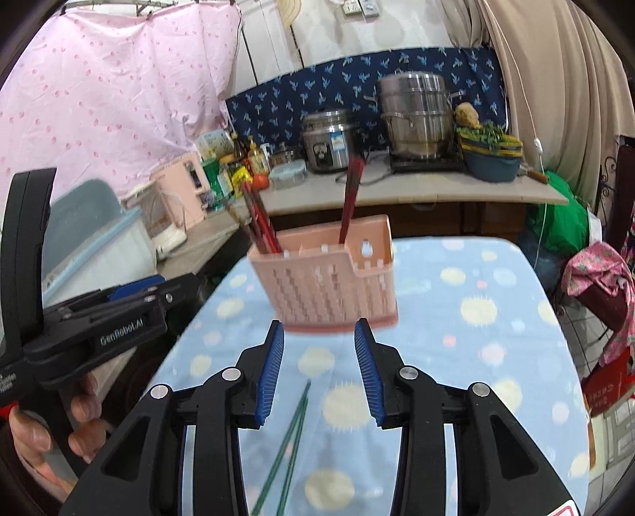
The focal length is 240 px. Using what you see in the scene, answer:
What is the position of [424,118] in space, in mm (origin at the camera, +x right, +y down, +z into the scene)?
(346, -490, 654)

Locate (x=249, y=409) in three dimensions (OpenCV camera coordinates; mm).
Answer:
(-22, 44, 66)

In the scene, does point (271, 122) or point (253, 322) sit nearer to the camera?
point (253, 322)

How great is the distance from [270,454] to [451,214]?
825 millimetres

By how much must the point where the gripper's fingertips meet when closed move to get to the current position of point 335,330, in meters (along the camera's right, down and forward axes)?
(0.024, 0.058, 0.231)

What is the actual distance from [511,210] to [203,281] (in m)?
1.060

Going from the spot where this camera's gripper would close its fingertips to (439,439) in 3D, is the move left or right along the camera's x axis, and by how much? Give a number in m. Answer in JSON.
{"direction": "right", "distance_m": 0.030}

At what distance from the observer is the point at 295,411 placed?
27.2 cm

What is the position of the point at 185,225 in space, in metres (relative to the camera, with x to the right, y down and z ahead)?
(-0.430, -0.134, 0.698)

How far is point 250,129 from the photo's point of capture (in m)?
1.197

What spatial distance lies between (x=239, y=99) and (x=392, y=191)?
3.374 feet

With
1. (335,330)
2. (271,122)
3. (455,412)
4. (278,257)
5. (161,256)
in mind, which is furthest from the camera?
(271,122)

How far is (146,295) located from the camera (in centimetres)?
10.0

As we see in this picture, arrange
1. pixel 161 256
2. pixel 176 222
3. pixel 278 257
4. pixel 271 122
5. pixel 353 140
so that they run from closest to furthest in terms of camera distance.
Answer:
pixel 278 257 < pixel 161 256 < pixel 176 222 < pixel 353 140 < pixel 271 122

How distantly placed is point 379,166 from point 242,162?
63.5 centimetres

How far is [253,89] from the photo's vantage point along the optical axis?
1.020 m

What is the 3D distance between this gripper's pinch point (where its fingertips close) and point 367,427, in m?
0.187

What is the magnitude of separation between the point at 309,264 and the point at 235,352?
20.8cm

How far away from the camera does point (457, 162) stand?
715mm

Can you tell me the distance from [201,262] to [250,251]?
287mm

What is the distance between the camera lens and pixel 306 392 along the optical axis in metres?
0.291

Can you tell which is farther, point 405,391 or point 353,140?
point 353,140

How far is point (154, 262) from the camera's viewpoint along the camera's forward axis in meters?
0.507

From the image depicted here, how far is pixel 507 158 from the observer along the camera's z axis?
1.760ft

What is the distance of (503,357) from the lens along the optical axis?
24.1cm

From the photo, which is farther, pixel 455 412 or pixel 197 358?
pixel 197 358

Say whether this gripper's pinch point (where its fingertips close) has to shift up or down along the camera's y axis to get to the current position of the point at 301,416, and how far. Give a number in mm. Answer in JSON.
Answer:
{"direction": "down", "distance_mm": 148}
